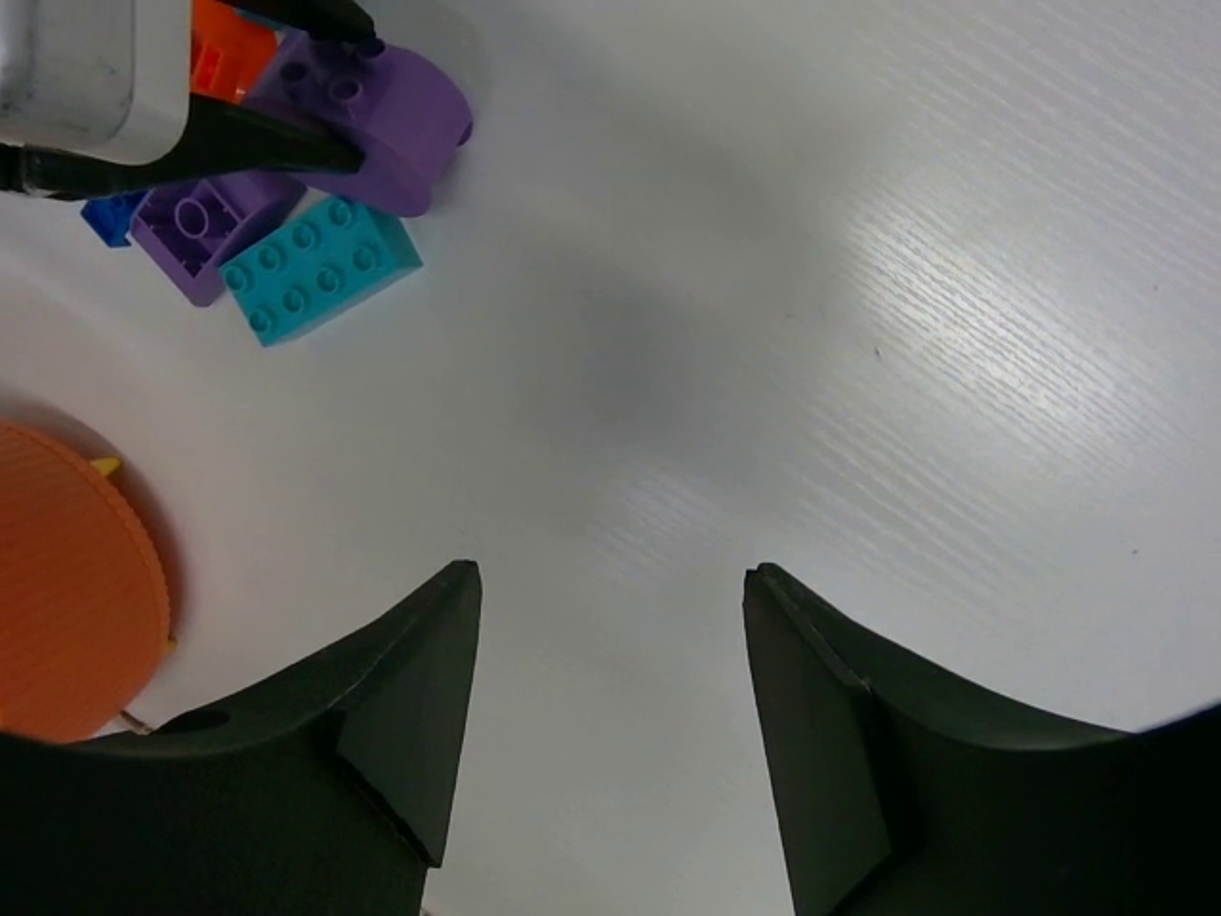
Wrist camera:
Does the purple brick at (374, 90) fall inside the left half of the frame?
yes

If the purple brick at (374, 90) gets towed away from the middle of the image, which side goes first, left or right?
left

